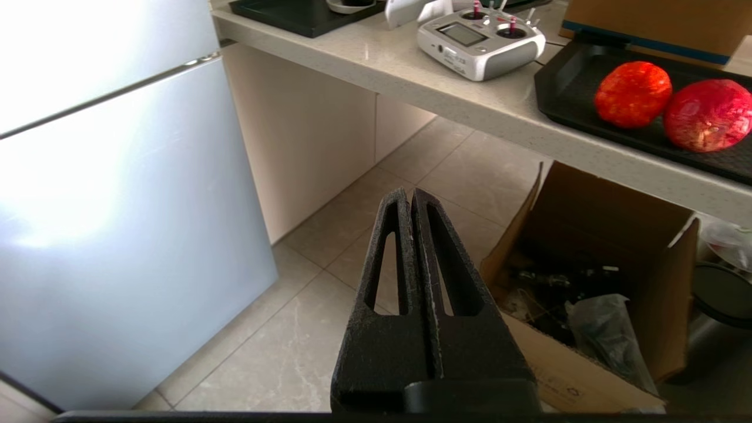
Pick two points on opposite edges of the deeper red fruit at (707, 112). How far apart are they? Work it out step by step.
Actual size ≈ 8.1 cm
Edge pixels: (707, 80), (707, 151)
Size in the image = 151 − 80 = 71 px
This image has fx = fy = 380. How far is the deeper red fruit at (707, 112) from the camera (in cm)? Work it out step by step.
Distance from the camera = focal length × actual size / size in the image = 380 × 8.1 / 71 = 43.4 cm
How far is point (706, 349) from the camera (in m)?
1.11
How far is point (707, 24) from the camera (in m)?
0.59
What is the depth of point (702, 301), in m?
1.06
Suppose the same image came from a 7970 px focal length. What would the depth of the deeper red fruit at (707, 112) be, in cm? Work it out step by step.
Distance from the camera = focal length × actual size / size in the image = 7970 × 8.1 / 71 = 909.3 cm
